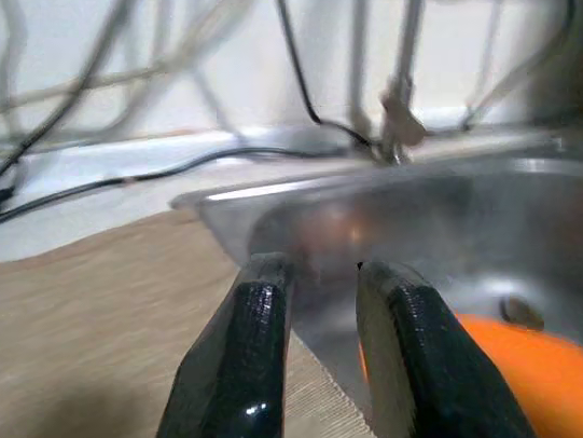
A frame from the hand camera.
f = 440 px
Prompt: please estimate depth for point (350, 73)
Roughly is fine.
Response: 0.50 metres

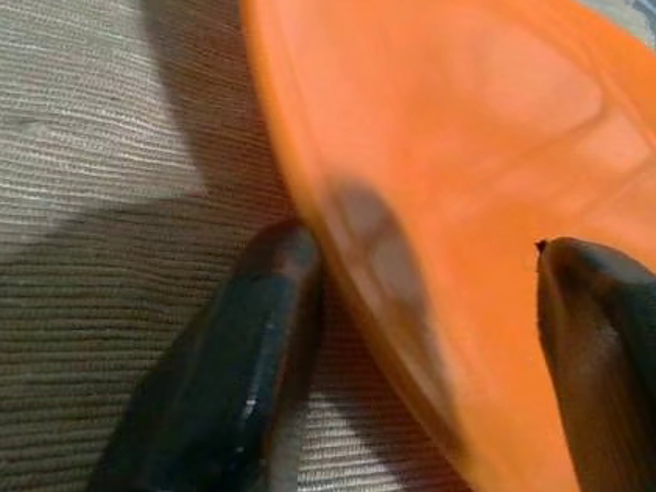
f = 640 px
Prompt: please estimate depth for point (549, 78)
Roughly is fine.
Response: 0.21 metres

